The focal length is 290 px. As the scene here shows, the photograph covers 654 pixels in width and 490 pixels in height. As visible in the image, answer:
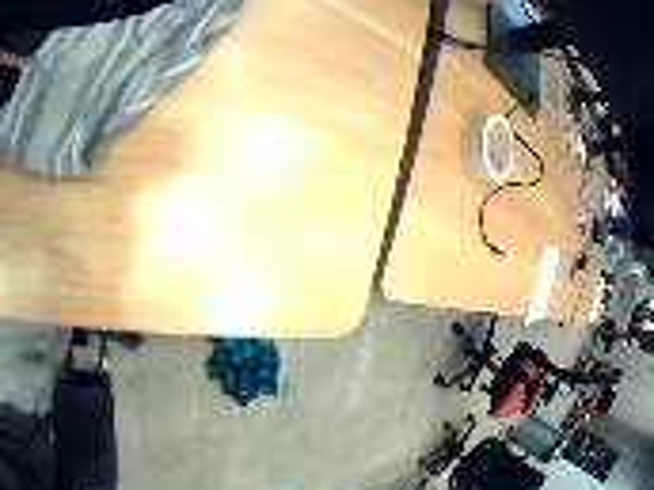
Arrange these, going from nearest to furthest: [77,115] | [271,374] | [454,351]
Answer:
[77,115] → [271,374] → [454,351]

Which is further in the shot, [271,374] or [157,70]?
[271,374]

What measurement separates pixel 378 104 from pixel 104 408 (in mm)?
526

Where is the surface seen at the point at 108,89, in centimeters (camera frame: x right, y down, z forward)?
(-15.2, -11.8, 16.4)

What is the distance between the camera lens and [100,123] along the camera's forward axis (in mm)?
166

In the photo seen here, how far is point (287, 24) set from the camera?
0.780 ft

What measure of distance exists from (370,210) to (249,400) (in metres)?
1.110

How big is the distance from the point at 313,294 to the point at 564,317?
1.203 metres

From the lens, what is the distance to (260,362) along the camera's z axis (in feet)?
3.555

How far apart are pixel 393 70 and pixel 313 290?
0.259 metres

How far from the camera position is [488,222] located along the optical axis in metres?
0.519

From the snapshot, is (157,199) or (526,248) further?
(526,248)

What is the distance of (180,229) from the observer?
227mm

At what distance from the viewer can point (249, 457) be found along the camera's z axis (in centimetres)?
121.5

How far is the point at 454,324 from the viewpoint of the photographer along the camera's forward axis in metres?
1.795

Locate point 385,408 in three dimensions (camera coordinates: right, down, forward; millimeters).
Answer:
(381, 1008, 1636)

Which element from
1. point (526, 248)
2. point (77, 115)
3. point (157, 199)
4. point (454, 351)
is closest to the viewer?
point (77, 115)

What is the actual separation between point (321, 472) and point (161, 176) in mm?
1912

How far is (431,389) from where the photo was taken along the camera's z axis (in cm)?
183.8

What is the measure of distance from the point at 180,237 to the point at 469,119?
464 mm

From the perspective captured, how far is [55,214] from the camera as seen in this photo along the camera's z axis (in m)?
0.172

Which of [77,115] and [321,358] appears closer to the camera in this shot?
[77,115]

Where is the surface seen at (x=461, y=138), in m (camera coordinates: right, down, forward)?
(0.216, -0.175, 0.442)
